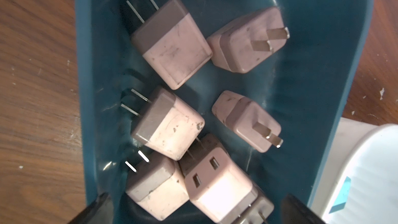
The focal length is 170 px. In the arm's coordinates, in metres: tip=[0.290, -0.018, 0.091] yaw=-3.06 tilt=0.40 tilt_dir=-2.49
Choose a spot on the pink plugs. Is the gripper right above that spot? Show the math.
Pink plugs: pixel (172, 44)
Spot straight below the gripper: (175, 147)
Gap right in the picture ~ -0.001 m
Gap up in the picture ~ 0.072 m
Picture right, in the arm's axes = (cos(yaw), sin(yaw)) = (cos(-3.06), sin(-3.06)) = (-0.997, -0.082)
Picture up, in the arm's axes = (-sin(yaw), cos(yaw)) = (0.082, -0.997)
Move = gap right * picture right + gap up * picture up = -0.001 * (-0.997, -0.082) + 0.072 * (0.082, -0.997) = (0.007, -0.072) m
Goal = tip + move = (0.290, -0.018) + (0.007, -0.072) = (0.297, -0.090) m
Length of the move = sqrt(0.007**2 + (-0.072)**2) = 0.072 m
Lined up (within 0.02 m)? 0.072 >= 0.02, so no
